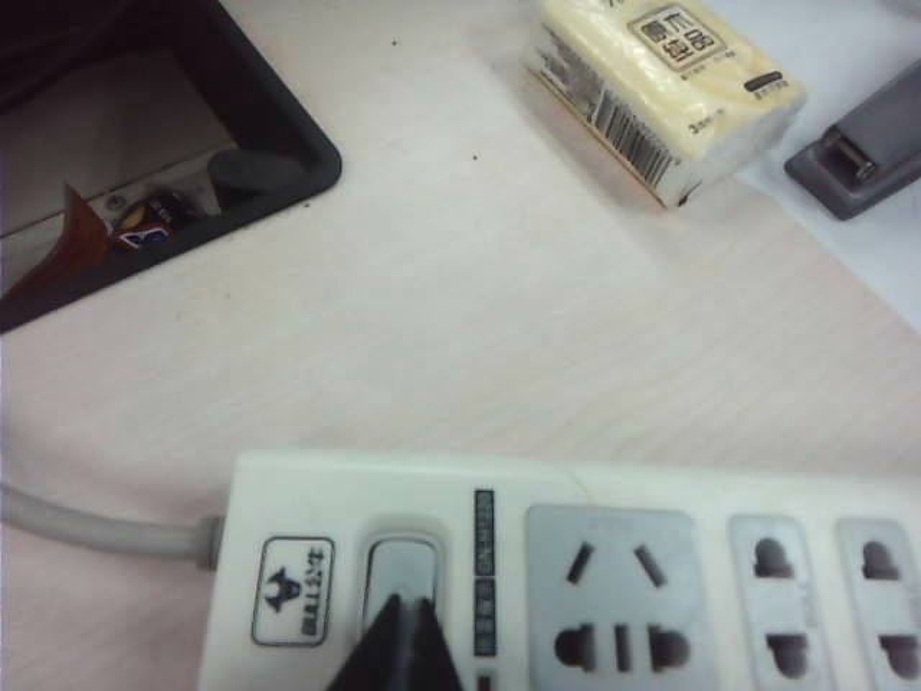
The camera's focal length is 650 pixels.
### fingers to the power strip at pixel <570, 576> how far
3.9 cm.

